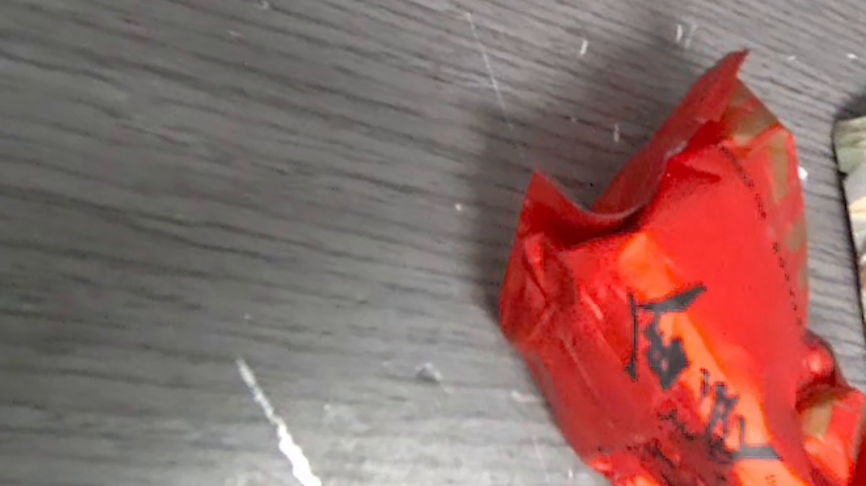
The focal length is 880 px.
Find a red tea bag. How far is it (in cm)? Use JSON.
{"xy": [657, 290], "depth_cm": 13.4}
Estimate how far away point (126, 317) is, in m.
0.124
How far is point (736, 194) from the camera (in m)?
0.141
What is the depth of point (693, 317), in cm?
13.5
